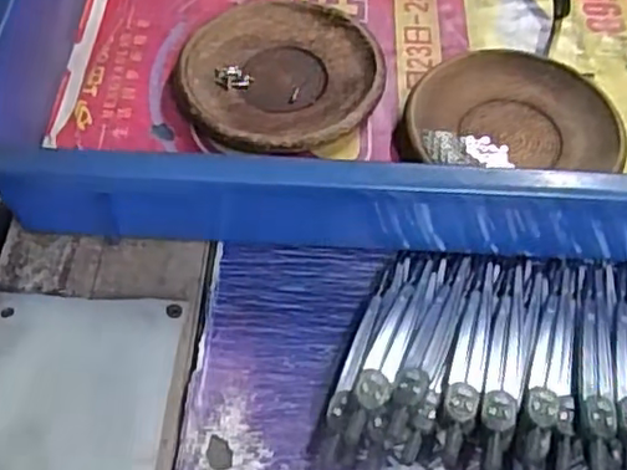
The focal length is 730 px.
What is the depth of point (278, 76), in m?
0.41
